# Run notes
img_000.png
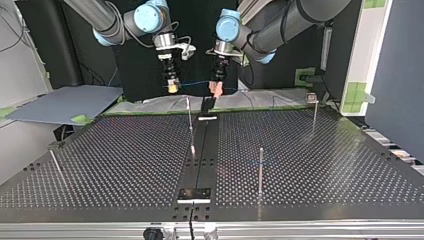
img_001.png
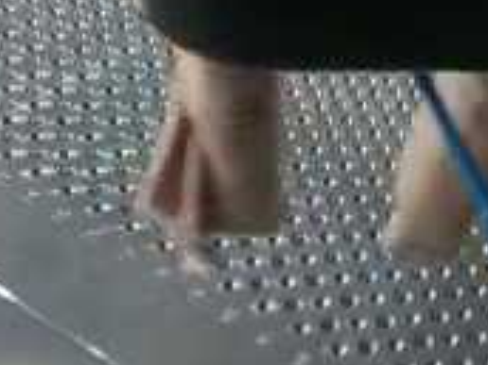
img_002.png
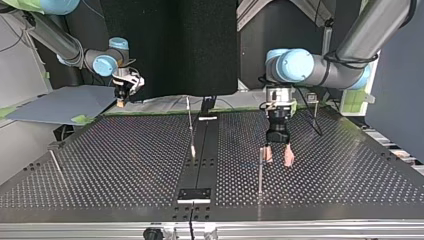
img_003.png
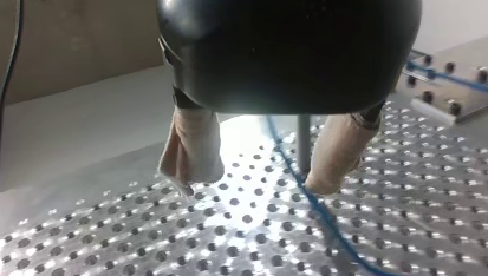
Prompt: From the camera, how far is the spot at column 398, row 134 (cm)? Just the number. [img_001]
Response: 52.5

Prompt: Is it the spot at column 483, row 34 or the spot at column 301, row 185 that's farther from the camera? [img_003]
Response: spot at column 483, row 34

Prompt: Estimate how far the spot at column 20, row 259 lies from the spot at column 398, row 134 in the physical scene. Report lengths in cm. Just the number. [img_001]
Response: 23.9

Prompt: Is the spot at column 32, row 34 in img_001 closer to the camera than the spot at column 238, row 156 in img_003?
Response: no

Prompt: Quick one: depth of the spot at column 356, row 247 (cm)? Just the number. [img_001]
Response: 44.5

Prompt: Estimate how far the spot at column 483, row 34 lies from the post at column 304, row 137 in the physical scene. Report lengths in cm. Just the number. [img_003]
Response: 159.8

